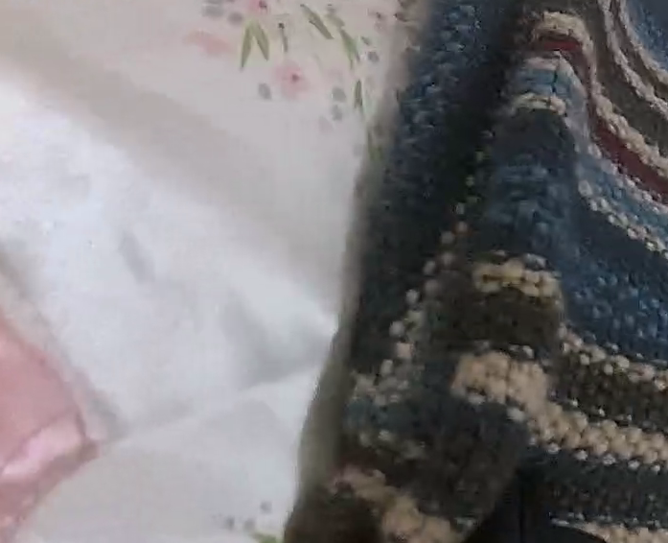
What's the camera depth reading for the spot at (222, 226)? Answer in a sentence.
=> That's 9.7 centimeters.
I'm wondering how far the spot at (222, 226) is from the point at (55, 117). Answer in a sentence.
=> It comes to 3.5 centimeters.
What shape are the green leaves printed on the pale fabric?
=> Narrow and pointed
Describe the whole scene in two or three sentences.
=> A chunky knitted textile with stripes of blue, dark grey, cream and dark red lies folded on the right side. To its left is white fabric with a pattern of small pink flowers and green leaves. Something pink and smooth shows at the left edge.
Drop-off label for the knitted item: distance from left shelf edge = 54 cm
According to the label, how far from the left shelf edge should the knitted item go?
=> It should go 54 cm from the left shelf edge.
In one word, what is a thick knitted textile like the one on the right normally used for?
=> Warmth
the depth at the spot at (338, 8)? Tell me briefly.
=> 12.7 centimeters.
